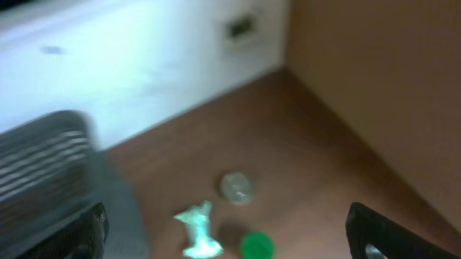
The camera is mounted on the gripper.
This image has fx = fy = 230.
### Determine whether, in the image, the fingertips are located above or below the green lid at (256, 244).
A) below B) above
B

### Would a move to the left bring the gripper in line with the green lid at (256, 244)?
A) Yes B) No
B

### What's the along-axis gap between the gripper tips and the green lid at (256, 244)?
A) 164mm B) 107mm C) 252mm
C

